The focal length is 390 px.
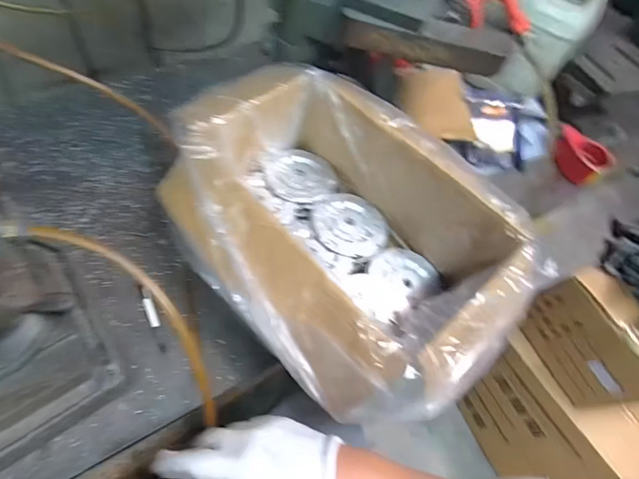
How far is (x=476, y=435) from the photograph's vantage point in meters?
1.22

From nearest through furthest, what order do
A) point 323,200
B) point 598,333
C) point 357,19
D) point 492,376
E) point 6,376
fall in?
point 6,376
point 357,19
point 323,200
point 598,333
point 492,376

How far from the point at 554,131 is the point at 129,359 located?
981 mm

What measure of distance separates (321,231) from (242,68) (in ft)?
1.38

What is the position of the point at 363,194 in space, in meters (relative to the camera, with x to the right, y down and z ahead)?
(0.080, -0.084, 0.739)

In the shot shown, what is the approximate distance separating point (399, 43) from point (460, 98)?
0.32 m

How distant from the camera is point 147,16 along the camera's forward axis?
97.5cm

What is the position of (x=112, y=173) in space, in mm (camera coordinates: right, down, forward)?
(-431, -138, 759)

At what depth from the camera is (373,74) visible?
768 mm

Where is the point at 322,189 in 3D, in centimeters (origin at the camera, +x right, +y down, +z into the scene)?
(0.3, -9.5, 72.7)

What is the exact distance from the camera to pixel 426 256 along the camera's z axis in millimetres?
723

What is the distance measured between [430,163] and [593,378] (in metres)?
0.59

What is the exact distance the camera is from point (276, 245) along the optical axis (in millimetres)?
481

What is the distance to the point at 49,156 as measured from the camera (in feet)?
2.43

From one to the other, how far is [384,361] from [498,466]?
997 mm

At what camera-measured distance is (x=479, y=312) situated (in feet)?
1.61

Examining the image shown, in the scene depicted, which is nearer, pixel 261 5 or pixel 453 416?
pixel 261 5

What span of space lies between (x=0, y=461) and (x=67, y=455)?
0.269 ft

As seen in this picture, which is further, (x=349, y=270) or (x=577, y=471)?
(x=577, y=471)

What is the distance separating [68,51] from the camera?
89.4 cm

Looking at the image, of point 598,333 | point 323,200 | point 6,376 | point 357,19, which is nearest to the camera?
point 6,376

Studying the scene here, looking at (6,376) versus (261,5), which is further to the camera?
(261,5)

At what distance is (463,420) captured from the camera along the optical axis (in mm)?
1247
